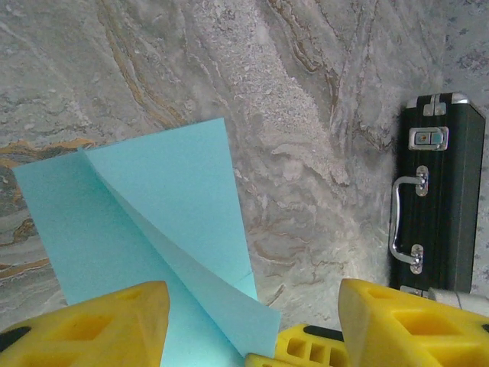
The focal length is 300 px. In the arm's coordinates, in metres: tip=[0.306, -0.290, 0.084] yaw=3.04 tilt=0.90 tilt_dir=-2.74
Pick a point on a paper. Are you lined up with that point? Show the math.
Paper: pixel (146, 222)
Where the gripper would land if lowered vertically: (144, 253)
Gap right in the image ≈ 0.000 m
Gap up in the image ≈ 0.015 m
Image right, in the arm's axes = (cos(yaw), sin(yaw)) = (cos(3.04), sin(3.04)) = (-0.995, 0.101)
Image up, in the arm's axes = (-sin(yaw), cos(yaw)) = (-0.101, -0.995)
Move = gap right × image right + gap up × image up = 0.000 × (-0.995, 0.101) + 0.015 × (-0.101, -0.995) = (-0.002, -0.015) m
New position = tip + move = (0.306, -0.290) + (-0.002, -0.015) = (0.304, -0.305) m
Length of the move = √((-0.002)² + (-0.015)²) = 0.015 m
Lined up (within 0.02 m)? 0.015 < 0.02, so yes
